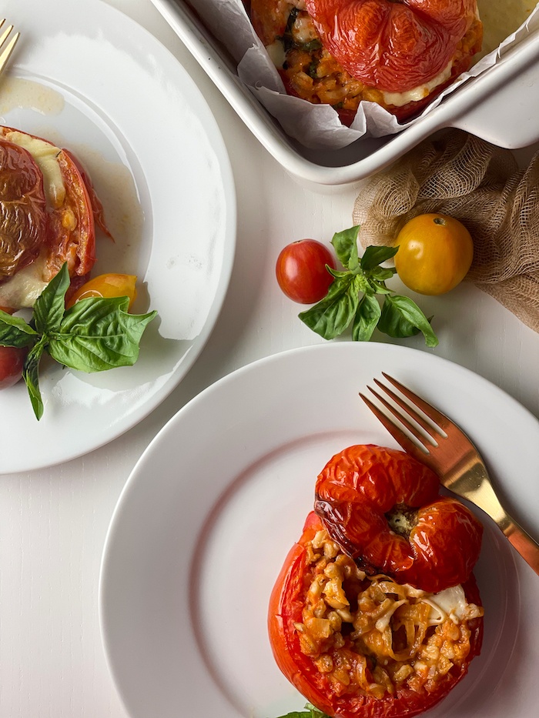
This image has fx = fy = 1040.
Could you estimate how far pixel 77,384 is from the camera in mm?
516 mm or so.
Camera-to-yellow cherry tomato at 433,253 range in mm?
The depth is 486 mm.
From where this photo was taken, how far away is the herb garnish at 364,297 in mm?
Approximately 496 mm.
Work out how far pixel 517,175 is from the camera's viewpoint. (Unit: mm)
Looks like 507 mm.
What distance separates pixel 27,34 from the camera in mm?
About 523 mm.
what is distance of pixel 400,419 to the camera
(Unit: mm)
Roughly 501 mm.
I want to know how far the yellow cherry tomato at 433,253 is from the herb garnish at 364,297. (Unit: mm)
My estimate is 39 mm.
